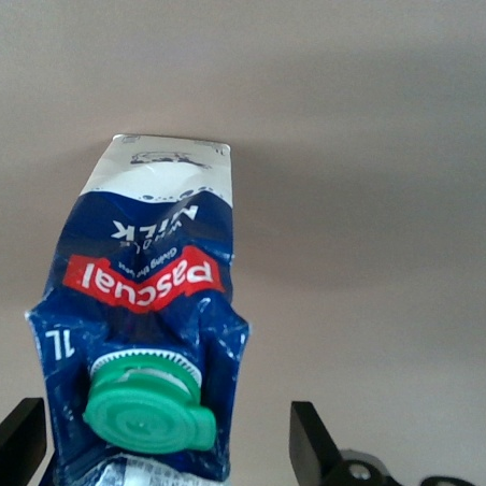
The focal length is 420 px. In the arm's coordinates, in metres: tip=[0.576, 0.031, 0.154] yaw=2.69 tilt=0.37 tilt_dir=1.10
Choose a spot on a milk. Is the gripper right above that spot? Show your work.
Milk: at (148, 291)
Going straight down, the gripper lands at: (183, 243)
Error right in the image: about -0.005 m
Error up in the image: about 0.060 m, after correcting for the viewing angle (in raw pixels, the point is below the landing spot)
Image right, in the arm's axes = (cos(yaw), sin(yaw)) = (cos(2.69), sin(2.69)) = (-0.900, 0.436)
Image up, in the arm's axes = (-sin(yaw), cos(yaw)) = (-0.436, -0.900)
Move = error right * image right + error up * image up = -0.005 * (-0.900, 0.436) + 0.060 * (-0.436, -0.900) = (-0.022, -0.056) m
Goal = tip + move = (0.576, 0.031) + (-0.022, -0.056) = (0.554, -0.025) m
Length of the move = sqrt((-0.022)^2 + (-0.056)^2) = 0.060 m
Lined up (within 0.02 m)? 0.060 >= 0.02, so no
